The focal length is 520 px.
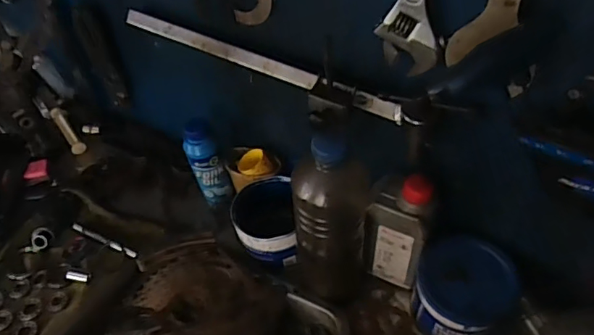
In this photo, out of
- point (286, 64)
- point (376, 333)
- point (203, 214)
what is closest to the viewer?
point (286, 64)

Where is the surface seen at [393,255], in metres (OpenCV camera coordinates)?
(0.114, 0.104, 0.607)

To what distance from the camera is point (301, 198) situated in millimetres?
485

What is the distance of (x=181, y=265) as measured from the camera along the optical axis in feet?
2.13

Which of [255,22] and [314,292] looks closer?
[255,22]

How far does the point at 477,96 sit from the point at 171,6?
0.36 m

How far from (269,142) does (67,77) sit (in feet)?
1.35

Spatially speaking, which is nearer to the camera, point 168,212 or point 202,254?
point 202,254

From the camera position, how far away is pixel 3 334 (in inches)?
25.37

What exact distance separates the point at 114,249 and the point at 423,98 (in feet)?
1.53

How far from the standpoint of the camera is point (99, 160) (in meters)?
0.83

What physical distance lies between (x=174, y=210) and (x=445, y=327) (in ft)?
1.37

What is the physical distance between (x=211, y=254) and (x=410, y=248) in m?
0.26

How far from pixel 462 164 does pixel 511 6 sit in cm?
19.4

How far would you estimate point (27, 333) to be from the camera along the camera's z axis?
2.113 feet

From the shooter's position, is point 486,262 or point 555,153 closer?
point 555,153

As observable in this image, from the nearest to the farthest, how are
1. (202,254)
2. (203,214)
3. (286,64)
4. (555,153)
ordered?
(555,153) → (286,64) → (202,254) → (203,214)

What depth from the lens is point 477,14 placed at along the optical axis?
425 mm

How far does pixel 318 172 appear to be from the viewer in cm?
47.7

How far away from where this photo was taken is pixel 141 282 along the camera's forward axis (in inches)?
25.91

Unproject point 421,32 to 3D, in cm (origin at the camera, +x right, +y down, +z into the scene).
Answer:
(11.1, -12.0, 45.7)

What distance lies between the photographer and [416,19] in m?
0.45

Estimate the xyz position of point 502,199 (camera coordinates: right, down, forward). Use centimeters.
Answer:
(22.8, 3.6, 57.3)
